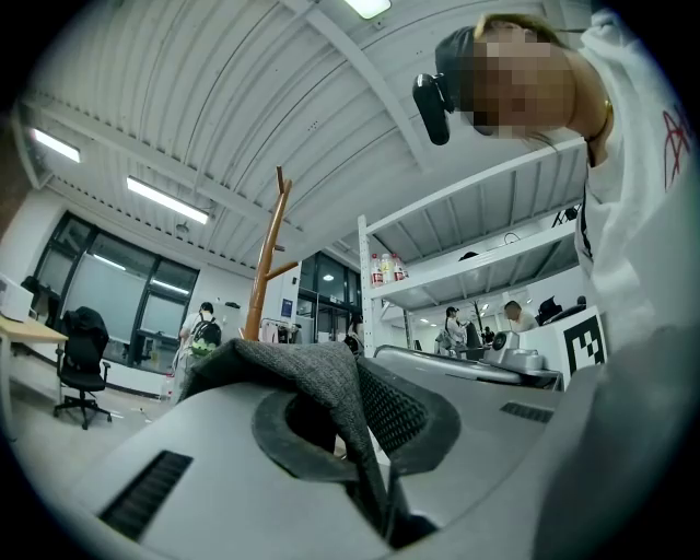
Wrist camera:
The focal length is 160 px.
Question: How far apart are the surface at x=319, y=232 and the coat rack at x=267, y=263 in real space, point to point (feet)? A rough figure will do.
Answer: 7 ft

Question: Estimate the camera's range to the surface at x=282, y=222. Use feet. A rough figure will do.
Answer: 7 ft

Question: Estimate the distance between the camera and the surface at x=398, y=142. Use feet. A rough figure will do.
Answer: 4 ft

